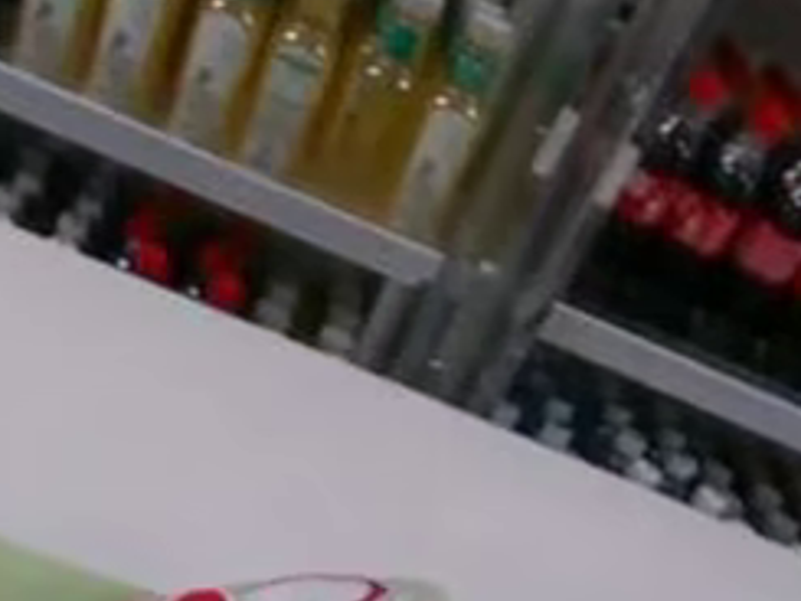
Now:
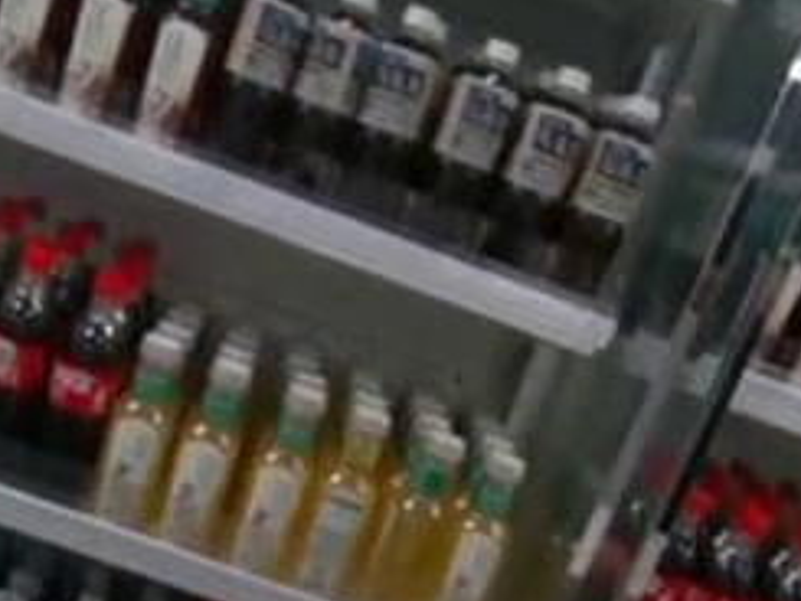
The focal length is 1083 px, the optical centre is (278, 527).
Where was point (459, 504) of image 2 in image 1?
[433, 77]
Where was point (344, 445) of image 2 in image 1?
out of view
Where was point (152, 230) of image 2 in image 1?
out of view
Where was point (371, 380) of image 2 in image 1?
out of view
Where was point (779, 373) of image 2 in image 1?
out of view
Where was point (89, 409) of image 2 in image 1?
out of view
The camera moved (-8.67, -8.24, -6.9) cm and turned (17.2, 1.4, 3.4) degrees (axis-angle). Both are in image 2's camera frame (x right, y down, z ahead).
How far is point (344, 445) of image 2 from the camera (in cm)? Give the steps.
Match in image 1: out of view, so can't triangulate
Estimated depth ≈ 108.0 cm
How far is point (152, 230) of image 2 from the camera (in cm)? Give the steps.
Match in image 1: out of view, so can't triangulate
Estimated depth ≈ 130.4 cm
